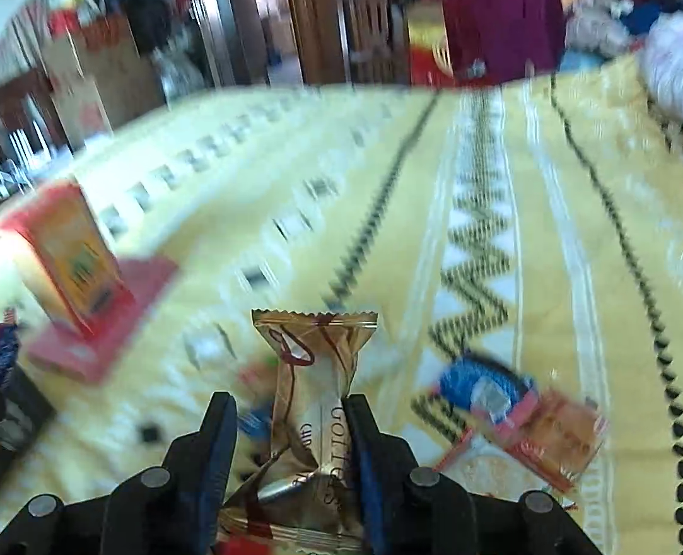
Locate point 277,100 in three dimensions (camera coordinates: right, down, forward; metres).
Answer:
(-0.169, -0.508, 1.014)

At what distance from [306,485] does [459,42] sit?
1505mm

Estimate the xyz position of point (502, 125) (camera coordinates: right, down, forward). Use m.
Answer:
(0.347, -0.322, 0.725)

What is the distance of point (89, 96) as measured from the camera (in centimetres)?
127.2

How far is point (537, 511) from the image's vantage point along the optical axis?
2.61 inches

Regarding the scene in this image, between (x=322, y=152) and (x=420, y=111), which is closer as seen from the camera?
(x=322, y=152)

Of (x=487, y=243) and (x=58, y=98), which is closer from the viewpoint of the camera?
(x=487, y=243)

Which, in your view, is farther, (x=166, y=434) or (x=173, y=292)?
(x=173, y=292)

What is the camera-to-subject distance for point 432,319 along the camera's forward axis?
13.34 inches

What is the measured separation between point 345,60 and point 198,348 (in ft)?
5.90

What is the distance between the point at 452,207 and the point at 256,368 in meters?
0.32

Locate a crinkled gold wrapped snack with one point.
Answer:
(312, 423)

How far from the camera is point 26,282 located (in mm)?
292

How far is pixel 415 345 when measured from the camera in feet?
1.04

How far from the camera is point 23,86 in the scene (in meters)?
1.18

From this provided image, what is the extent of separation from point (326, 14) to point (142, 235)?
169.8cm

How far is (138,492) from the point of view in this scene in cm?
6.4

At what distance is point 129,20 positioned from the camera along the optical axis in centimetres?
141.1
